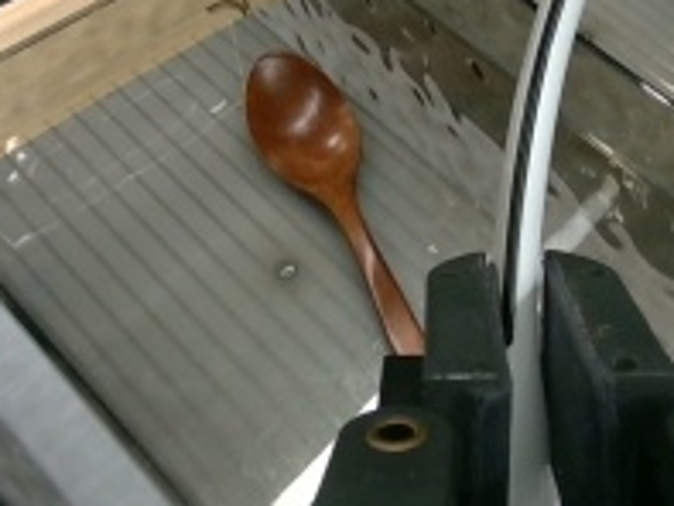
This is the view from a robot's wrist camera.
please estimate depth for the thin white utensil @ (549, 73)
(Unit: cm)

10.4 centimeters, roughly.

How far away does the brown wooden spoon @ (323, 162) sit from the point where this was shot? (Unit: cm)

The depth is 28.7 centimeters.

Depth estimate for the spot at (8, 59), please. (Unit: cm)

30.0 centimeters.

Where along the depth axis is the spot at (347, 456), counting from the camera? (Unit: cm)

About 6.6 centimeters.

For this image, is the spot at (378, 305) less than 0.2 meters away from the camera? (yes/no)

No

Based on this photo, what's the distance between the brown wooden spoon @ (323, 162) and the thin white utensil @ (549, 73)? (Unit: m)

Looks like 0.186 meters.

